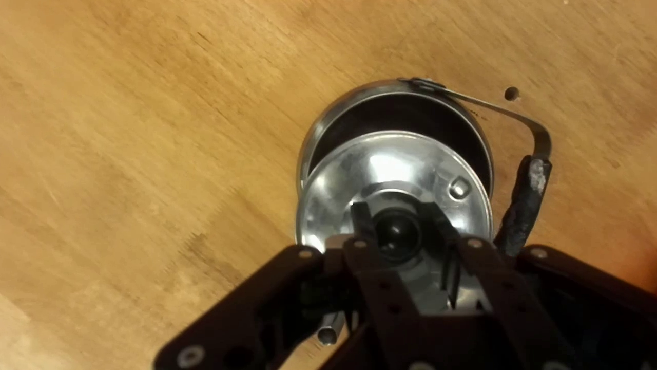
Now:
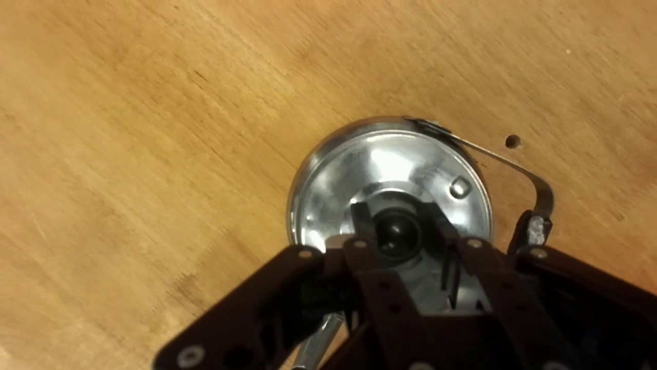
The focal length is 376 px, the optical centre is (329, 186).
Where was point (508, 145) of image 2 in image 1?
[507, 97]
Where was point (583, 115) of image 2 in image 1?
[580, 65]
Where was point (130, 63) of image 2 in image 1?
[133, 26]
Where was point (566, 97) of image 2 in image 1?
[563, 48]
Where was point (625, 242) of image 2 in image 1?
[621, 189]
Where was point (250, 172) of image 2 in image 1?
[255, 132]
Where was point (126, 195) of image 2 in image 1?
[135, 159]
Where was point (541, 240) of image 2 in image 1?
[542, 183]
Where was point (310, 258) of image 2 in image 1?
on the gripper
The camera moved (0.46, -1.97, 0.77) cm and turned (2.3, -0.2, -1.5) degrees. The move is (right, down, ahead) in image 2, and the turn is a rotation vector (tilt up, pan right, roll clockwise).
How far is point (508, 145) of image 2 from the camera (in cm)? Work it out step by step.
In image 1: (507, 97)
Lens distortion: small
Without the rotation = (507, 97) rotated by (-2.3, 0.2, 1.5) degrees = (509, 117)
Parallax in y = 117 − 145 = -28 px
Pixels from centre = 117 − 186 = -69 px
Depth = (focal length × move down − pixels from centre × move ahead) / parallax = (376 × (-1.97) − (-69) × 0.77) / (-28) = (-740.72 − (-53.13)) / (-28) = -687.59 / (-28) = 24.6 cm
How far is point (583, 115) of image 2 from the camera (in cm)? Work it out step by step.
In image 1: (580, 65)
Lens distortion: small
Without the rotation = (580, 65) rotated by (-2.3, 0.2, 1.5) degrees = (582, 88)
Parallax in y = 88 − 115 = -27 px
Pixels from centre = 88 − 186 = -98 px
Depth = (focal length × move down − pixels from centre × move ahead) / parallax = (376 × (-1.97) − (-98) × 0.77) / (-27) = (-740.72 − (-75.46)) / (-27) = -665.26 / (-27) = 24.6 cm
